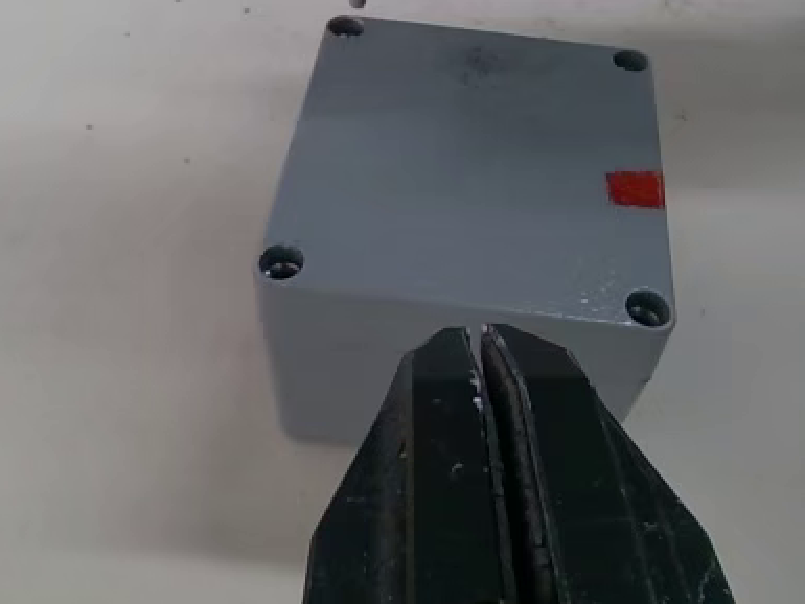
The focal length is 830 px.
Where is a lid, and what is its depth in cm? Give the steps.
Pixel: (477, 174)
Edges: (292, 149), (661, 194)
Span in the image = sqrt((661 - 292)^2 + (194 - 149)^2) = 372 px
True span: about 6.9 cm
Distance from the camera = focal length * true span / span in the image = 830 * 6.9 / 372 = 15.4 cm
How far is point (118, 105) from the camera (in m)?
0.232
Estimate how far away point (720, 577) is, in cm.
6.2
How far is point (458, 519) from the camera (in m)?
0.063
